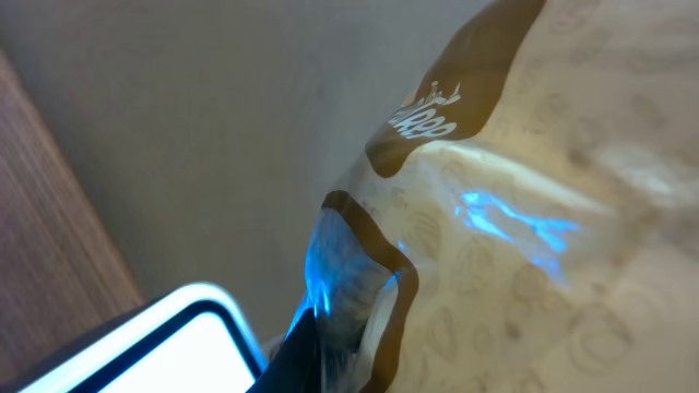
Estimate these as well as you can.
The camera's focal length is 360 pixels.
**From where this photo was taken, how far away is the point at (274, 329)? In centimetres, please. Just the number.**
24.1

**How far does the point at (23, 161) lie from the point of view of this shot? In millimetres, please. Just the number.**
200

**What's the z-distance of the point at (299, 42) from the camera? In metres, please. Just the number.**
0.201

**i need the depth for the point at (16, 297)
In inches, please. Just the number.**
6.7

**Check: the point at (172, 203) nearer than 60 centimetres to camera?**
yes

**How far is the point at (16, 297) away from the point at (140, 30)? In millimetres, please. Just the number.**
160

